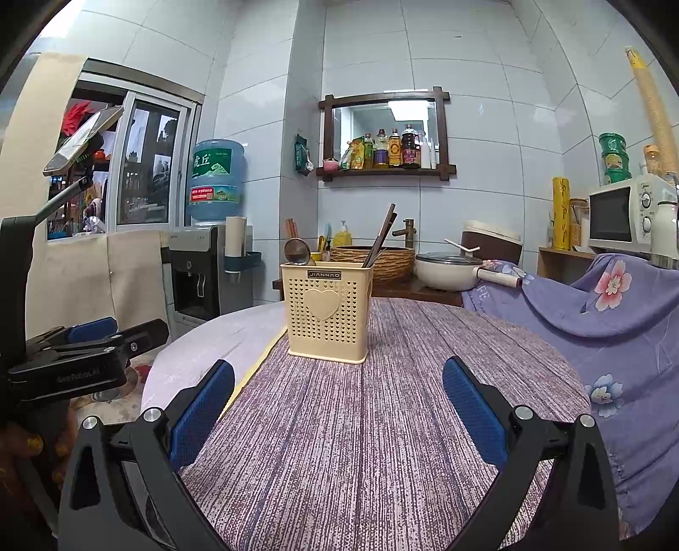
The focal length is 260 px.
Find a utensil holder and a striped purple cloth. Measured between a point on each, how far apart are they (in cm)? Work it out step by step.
Utensil holder: pixel (326, 295), depth ≈ 40.0 cm
Striped purple cloth: pixel (324, 454), depth ≈ 21.6 cm
Gap in the image plane ≈ 14.9 cm
Depth gap = 40.0 − 21.6 = 18.4 cm
Straight-line distance = √(gap in the image plane² + depth gap²) = √(14.9² + 18.4²) = 23.7 cm
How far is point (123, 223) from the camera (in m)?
0.89
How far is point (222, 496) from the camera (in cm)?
14.9
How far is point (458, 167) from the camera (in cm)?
120.7
